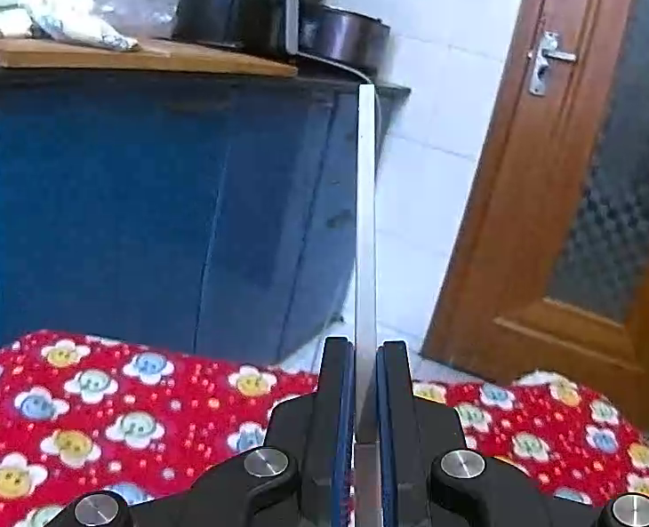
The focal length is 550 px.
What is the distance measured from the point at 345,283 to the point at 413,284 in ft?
0.718

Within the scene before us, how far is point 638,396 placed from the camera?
1433 millimetres

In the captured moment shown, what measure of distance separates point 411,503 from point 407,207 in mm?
1584

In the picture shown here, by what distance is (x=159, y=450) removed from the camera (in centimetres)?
35.7

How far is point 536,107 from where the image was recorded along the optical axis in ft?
4.466

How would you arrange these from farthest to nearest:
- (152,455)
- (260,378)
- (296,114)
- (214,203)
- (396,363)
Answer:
(296,114)
(214,203)
(260,378)
(152,455)
(396,363)

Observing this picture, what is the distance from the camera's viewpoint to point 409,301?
5.611ft

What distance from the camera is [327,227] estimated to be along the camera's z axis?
145.1 centimetres

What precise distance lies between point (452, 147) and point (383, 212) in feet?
0.970

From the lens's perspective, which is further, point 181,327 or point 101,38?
point 181,327

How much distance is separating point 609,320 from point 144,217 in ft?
4.213

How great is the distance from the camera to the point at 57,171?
0.621m

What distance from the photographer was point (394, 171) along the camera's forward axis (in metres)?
1.621

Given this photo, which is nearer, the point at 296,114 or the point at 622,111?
the point at 296,114

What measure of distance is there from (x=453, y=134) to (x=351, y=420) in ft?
4.957

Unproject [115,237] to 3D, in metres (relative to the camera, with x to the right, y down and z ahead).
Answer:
(-0.308, -0.033, 0.766)

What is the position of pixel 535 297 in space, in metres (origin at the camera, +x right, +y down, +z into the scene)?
(0.605, 0.105, 1.504)

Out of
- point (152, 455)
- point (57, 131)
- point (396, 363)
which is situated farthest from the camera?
point (57, 131)

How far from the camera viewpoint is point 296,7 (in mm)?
1114

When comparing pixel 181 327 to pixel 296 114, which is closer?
pixel 181 327

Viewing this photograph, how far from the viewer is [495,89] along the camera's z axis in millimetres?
1423

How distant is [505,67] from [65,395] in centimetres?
136.9

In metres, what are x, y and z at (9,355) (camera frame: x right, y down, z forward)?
(-0.272, 0.084, 0.415)
